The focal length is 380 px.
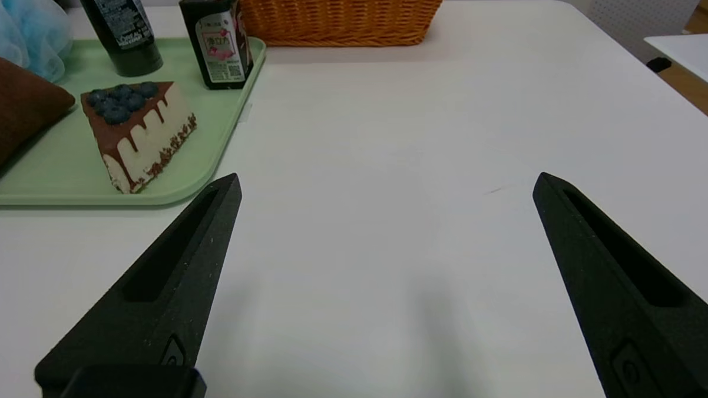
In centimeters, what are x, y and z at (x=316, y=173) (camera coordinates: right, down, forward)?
(-2.6, -1.8, 26.7)

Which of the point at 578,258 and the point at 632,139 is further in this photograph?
the point at 632,139

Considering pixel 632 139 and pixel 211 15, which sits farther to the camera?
pixel 211 15

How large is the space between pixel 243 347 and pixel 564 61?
0.422 metres

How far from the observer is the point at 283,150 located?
28.7 centimetres

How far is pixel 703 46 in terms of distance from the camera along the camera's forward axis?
100.5 cm

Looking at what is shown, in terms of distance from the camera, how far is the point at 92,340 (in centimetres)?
6.7

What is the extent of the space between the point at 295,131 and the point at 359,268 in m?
0.141

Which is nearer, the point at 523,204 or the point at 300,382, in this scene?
the point at 300,382

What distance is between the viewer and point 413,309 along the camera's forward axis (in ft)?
0.628

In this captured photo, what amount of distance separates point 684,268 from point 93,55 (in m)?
0.543

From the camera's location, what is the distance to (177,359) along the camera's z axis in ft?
0.260

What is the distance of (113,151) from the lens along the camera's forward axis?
0.765 feet

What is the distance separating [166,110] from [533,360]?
0.277m

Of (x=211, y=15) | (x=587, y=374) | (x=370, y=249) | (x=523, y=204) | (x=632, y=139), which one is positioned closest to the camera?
(x=587, y=374)

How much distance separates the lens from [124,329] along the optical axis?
7.0 cm

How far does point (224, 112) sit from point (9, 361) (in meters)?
0.218

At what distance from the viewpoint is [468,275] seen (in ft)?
0.671

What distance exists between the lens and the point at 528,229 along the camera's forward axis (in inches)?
8.95

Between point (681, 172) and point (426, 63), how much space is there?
0.240 m

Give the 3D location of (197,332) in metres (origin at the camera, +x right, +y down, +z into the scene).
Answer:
(-0.037, 0.032, 0.090)

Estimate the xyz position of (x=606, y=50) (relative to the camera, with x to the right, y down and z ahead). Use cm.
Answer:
(28.5, -16.7, 43.3)

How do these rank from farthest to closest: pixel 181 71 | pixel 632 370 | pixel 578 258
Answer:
pixel 181 71 > pixel 578 258 > pixel 632 370
